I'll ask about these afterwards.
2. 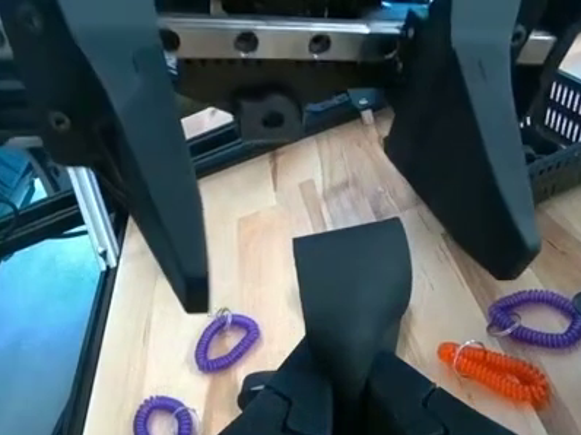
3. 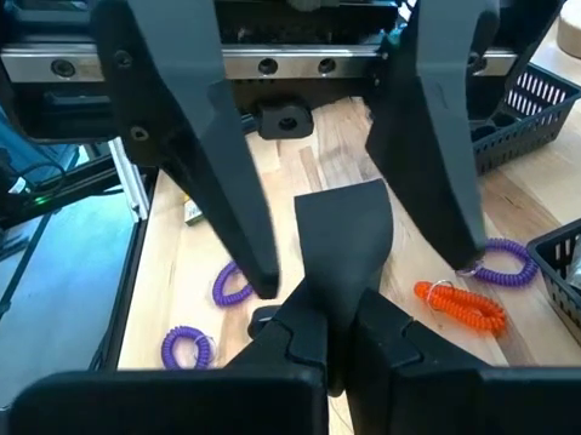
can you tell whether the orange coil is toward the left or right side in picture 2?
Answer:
right
